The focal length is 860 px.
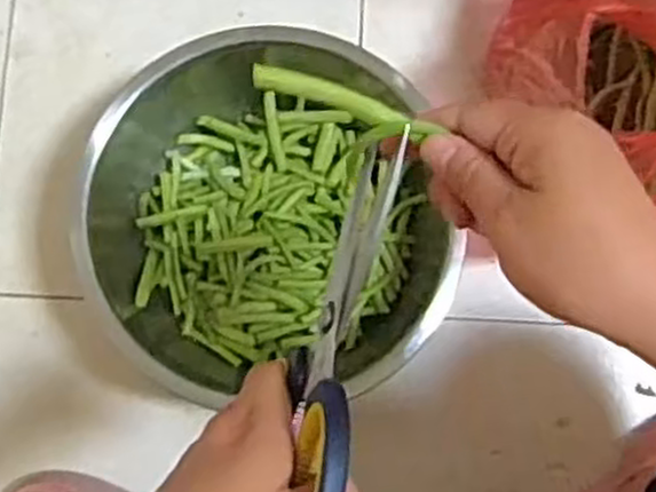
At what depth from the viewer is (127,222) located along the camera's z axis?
0.68 metres

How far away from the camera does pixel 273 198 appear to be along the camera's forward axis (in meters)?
0.68

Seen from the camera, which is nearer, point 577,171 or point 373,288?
point 577,171

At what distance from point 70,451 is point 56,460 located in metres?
0.01

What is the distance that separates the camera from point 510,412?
0.71m

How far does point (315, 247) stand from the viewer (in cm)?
68.3

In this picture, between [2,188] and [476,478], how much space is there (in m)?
0.46

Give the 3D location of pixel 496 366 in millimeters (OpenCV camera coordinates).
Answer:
(139, 100, 714)

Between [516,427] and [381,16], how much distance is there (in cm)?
36.6

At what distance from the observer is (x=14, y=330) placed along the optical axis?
69.8cm

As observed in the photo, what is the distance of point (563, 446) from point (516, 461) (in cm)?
4.0

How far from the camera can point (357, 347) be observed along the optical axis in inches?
26.84

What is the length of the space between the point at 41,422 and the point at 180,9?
1.188ft

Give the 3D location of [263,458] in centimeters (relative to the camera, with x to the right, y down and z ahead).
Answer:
(-2.4, 7.9, 32.2)

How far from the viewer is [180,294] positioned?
0.69 metres

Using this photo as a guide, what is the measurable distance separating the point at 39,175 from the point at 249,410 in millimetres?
446

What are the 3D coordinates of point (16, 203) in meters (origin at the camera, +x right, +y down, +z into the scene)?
(-0.255, -0.035, 0.710)

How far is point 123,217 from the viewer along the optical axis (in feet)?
2.23

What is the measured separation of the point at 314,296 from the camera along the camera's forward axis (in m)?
0.68

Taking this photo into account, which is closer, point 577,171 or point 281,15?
point 577,171
